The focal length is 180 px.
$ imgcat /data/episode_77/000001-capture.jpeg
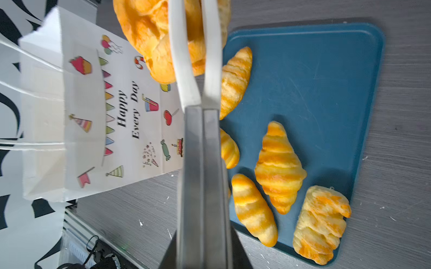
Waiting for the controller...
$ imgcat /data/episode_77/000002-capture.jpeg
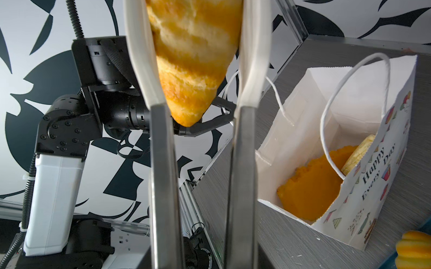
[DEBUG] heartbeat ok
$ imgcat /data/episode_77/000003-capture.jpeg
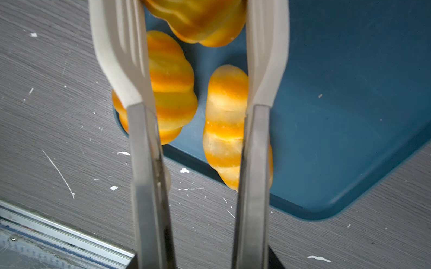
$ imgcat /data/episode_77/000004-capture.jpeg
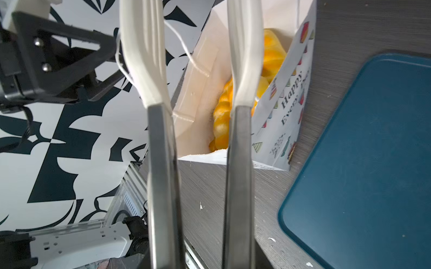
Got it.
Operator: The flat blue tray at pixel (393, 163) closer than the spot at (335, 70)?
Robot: Yes
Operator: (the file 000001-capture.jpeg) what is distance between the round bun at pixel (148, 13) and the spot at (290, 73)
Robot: 29.8 centimetres
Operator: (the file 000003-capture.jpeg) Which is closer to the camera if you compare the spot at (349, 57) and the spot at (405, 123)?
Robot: The spot at (349, 57)
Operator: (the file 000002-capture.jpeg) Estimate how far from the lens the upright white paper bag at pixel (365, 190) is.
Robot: 26.6 centimetres
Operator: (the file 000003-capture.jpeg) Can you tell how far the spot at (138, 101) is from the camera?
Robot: 6.6 centimetres
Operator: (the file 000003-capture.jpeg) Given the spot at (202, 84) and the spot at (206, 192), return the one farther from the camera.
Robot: The spot at (206, 192)
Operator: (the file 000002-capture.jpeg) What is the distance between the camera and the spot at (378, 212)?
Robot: 37.3 centimetres
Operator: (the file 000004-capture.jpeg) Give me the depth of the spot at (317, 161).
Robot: 38.9 centimetres
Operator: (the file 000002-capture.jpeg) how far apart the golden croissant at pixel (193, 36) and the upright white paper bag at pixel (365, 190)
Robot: 30.4 centimetres
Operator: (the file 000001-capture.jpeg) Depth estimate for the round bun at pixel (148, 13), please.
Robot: 10.7 centimetres
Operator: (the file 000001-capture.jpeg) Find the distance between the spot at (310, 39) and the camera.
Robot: 32.8 centimetres
